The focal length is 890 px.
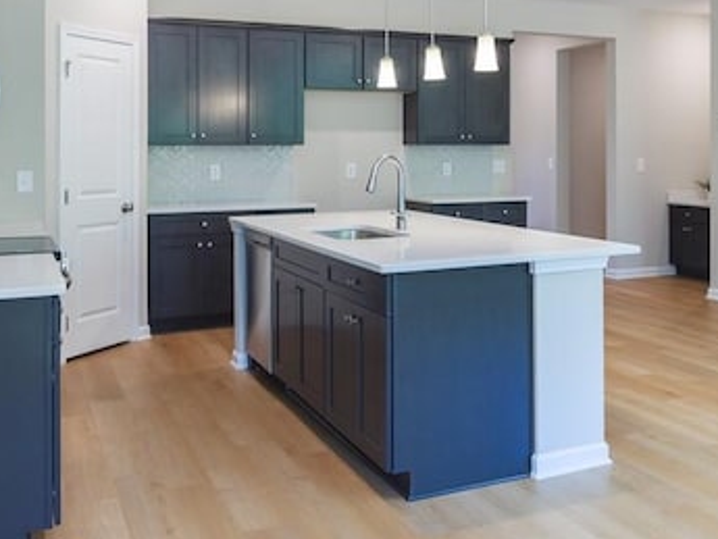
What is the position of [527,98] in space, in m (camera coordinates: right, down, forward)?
(1.92, -1.94, 9.93)

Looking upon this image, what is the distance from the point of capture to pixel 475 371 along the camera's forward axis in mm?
3350

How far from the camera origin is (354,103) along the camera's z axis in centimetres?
742

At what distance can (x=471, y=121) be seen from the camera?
7.57 m

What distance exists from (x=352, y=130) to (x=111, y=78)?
7.10ft

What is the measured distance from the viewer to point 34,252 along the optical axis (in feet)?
12.0

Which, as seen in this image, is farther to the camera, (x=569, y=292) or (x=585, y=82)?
(x=585, y=82)

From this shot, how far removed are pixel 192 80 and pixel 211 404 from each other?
9.40 feet

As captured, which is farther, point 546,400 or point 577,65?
point 577,65

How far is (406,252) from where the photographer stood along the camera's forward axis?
11.1 ft

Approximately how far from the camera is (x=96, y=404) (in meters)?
4.67

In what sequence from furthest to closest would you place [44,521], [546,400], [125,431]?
[125,431] > [546,400] > [44,521]

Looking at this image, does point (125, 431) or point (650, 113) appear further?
point (650, 113)

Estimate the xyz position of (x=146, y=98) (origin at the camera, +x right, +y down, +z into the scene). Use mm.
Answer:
(-1465, -1192, 6331)

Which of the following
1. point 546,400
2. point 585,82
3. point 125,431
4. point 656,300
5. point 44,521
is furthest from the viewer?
point 585,82

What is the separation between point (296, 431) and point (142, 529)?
110 cm

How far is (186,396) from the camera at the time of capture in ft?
15.7

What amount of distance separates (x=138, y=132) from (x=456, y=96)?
2.73 metres

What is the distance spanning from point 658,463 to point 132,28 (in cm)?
440

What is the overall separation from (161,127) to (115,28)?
84cm

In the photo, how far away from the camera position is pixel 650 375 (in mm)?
4921

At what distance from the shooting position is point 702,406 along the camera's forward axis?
4295 mm

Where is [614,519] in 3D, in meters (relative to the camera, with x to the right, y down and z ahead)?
(0.88, 0.85, 3.03)
